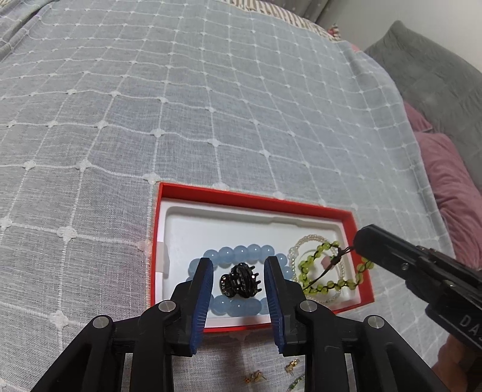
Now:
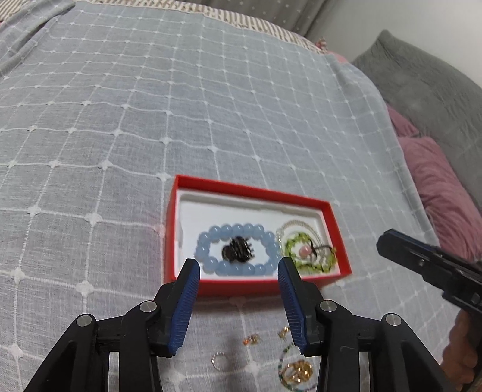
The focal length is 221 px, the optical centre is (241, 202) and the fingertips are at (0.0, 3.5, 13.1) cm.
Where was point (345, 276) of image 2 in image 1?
[366, 303]
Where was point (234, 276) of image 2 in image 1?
[235, 314]
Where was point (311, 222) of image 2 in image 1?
[330, 237]
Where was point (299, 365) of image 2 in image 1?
out of view
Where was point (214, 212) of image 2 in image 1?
[211, 229]
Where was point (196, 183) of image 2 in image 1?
[187, 193]
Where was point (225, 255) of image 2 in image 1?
[224, 288]
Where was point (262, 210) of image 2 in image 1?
[272, 224]
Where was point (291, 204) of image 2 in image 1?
[306, 216]
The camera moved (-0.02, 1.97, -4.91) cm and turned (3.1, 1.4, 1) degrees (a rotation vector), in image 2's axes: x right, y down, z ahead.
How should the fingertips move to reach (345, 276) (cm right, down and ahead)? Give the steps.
Same point in image 1: (366, 303)
Lens distortion: too large to triangulate
Estimated depth ≈ 20.5 cm
Right of the camera ≈ 11.0 cm
Down from the camera ≈ 7.8 cm
Offset = (right, down, depth) - fingertips = (11.0, 7.8, 20.5) - (0.0, 3.5, 13.1) = (11.0, 4.3, 7.4) cm
Between the fingers? no
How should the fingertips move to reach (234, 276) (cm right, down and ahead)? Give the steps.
Same point in image 1: (235, 314)
Lens distortion: too large to triangulate
Estimated depth ≈ 17.4 cm
Right of the camera ≈ -0.5 cm
Down from the camera ≈ 6.0 cm
Offset = (right, down, depth) - fingertips = (-0.5, 6.0, 17.4) - (0.0, 3.5, 13.1) = (-0.5, 2.5, 4.3) cm
Between the fingers? no
